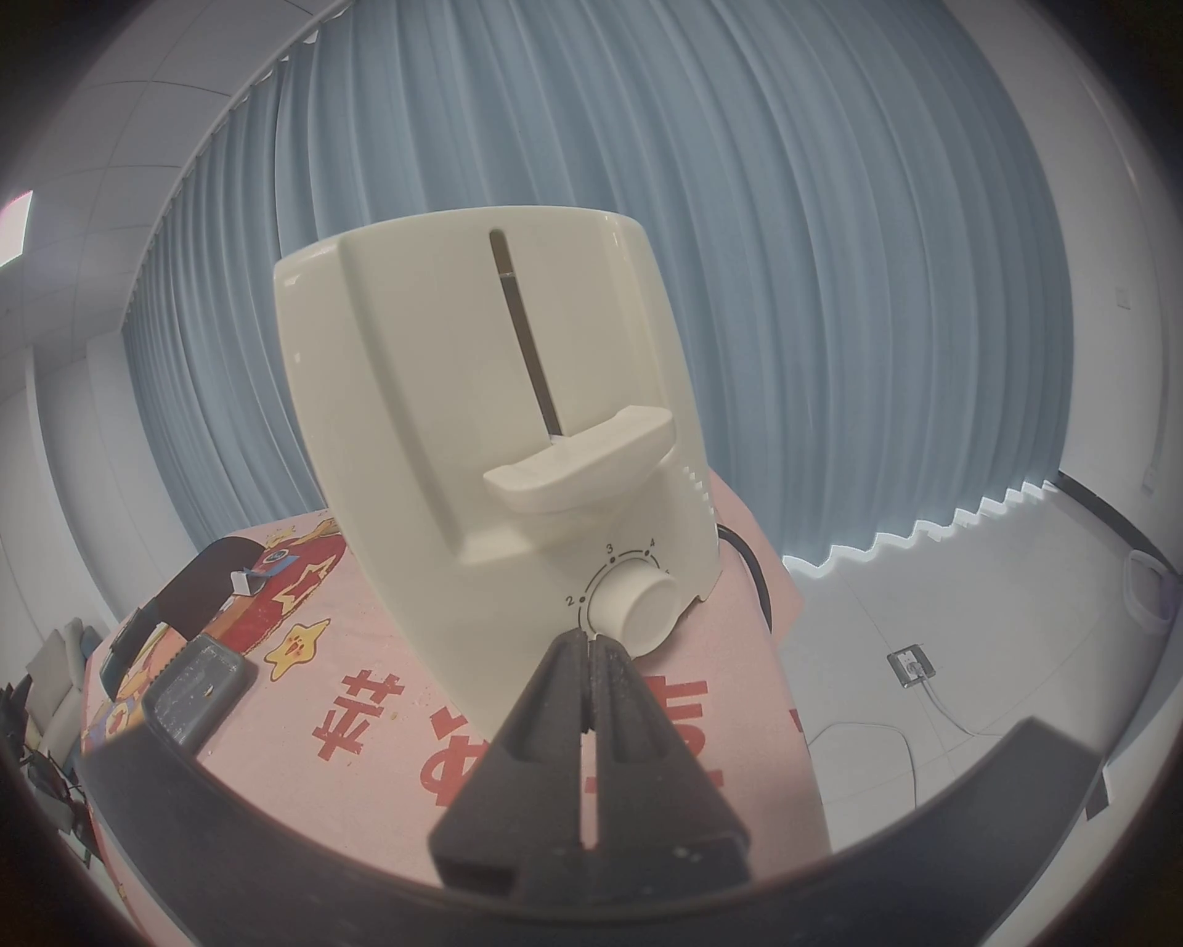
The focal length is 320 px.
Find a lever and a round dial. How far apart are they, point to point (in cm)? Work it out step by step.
Lever: pixel (578, 460), depth ≈ 6.7 cm
Round dial: pixel (630, 612), depth ≈ 8.5 cm
Offset across the image ≈ 4.3 cm
Depth offset = 8.5 − 6.7 = 1.8 cm
Straight-line distance = √(offset across the image² + depth offset²) = √(4.3² + 1.8²) = 4.7 cm
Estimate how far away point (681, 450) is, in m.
0.109
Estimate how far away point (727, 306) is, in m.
0.720
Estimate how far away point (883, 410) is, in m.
0.748
